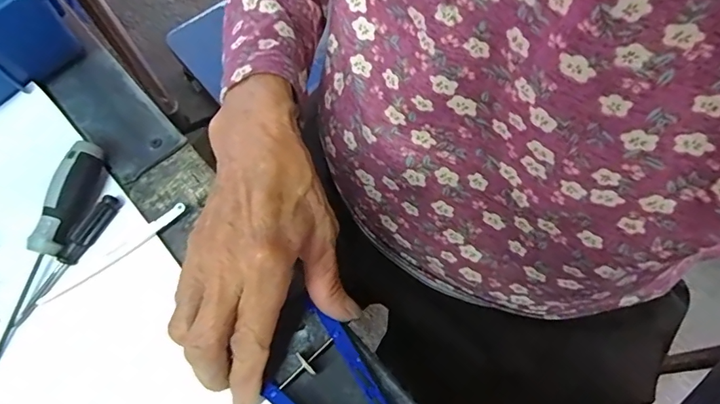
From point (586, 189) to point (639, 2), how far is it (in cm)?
8.3

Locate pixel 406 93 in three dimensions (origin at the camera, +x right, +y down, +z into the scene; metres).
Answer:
(0.024, -0.056, 0.228)

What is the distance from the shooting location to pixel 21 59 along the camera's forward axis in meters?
0.32

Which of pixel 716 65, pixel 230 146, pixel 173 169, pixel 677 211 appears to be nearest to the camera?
pixel 716 65

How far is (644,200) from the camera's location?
0.19 m

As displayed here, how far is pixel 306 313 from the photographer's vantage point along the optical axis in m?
0.25

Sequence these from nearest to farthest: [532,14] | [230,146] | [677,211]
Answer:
[532,14] → [677,211] → [230,146]

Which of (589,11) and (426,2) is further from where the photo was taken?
(426,2)

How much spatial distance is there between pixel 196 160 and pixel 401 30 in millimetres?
177

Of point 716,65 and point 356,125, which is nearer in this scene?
point 716,65

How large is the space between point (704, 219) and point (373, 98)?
16.1 cm

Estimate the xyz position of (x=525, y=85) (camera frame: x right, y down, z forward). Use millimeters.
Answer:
(70, -49, 186)

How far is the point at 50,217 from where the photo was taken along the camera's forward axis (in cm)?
27.9

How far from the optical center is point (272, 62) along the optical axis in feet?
0.81

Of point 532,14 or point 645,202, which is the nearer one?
point 532,14

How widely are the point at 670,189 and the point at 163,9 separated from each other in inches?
60.90

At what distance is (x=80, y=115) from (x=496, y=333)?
1.156 feet

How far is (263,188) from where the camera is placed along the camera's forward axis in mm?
213

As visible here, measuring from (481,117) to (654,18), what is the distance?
0.09 metres

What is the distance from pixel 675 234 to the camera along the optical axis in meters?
0.19

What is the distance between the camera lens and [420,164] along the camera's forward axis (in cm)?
24.8

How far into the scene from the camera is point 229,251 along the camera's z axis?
0.21 meters

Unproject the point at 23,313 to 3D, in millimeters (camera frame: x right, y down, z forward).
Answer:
(-205, 68, 271)
